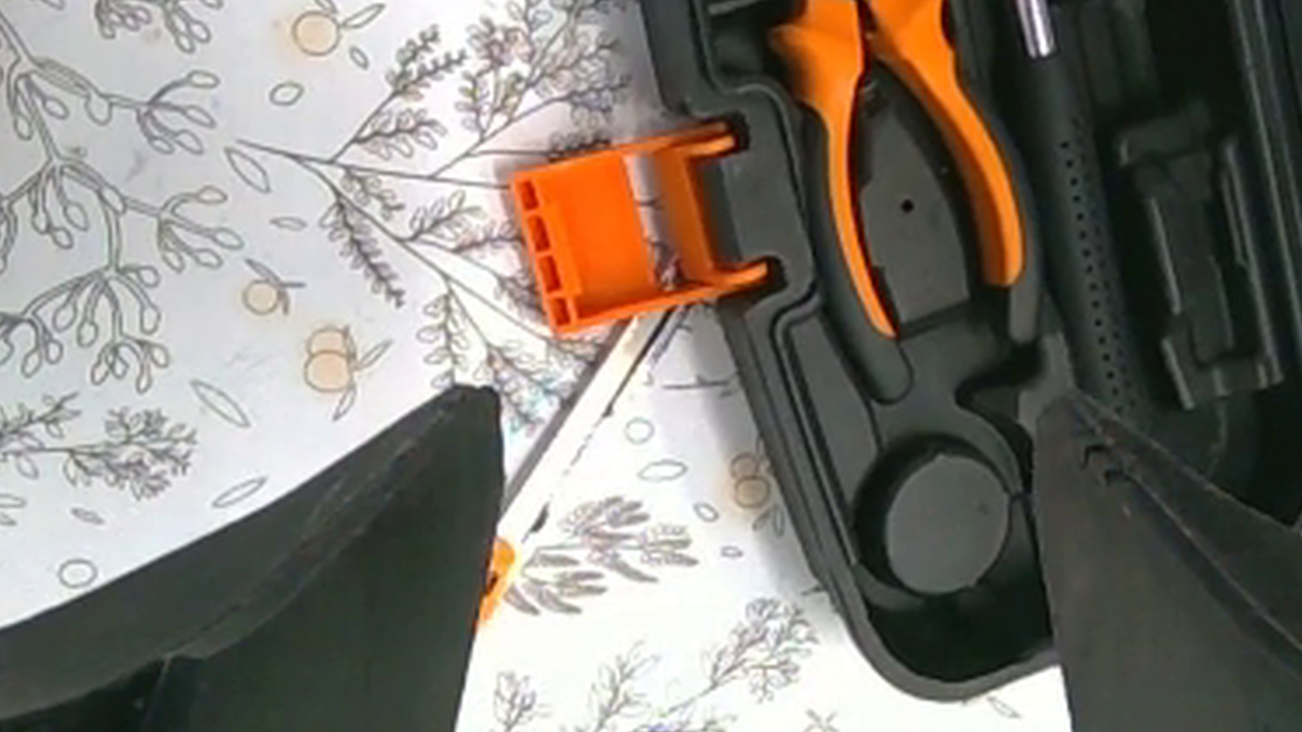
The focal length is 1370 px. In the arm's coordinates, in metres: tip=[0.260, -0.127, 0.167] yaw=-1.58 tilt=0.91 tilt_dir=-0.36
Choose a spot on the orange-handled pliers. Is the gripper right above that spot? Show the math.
Orange-handled pliers: pixel (852, 1)
Going straight down, the gripper lands at: (477, 304)
Gap right in the picture ≈ 0.075 m
Gap up in the picture ≈ 0.065 m
Picture right, in the arm's axes = (cos(yaw), sin(yaw)) = (cos(-1.58), sin(-1.58)) = (-0.009, -1.000)
Picture up, in the arm's axes = (-sin(yaw), cos(yaw)) = (1.000, -0.009)
Move = gap right * picture right + gap up * picture up = 0.075 * (-0.009, -1.000) + 0.065 * (1.000, -0.009) = (0.064, -0.076) m
Target = tip + move = (0.260, -0.127) + (0.064, -0.076) = (0.324, -0.203) m
Length of the move = sqrt(0.064^2 + (-0.076)^2) = 0.099 m
Lined up (within 0.02 m)? 0.099 >= 0.02, so no
